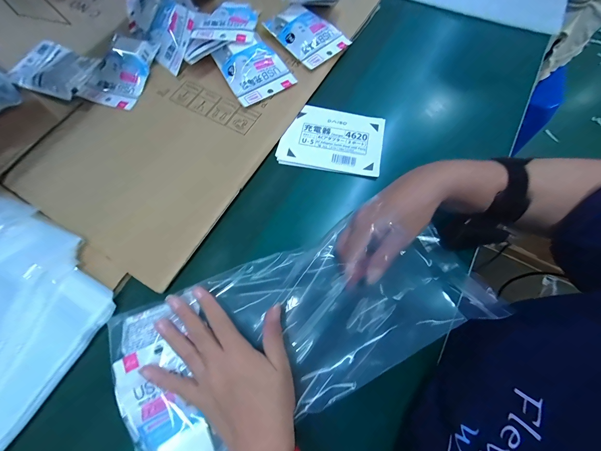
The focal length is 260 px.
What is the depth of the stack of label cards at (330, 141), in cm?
39.5
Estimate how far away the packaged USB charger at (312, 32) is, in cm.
43.5
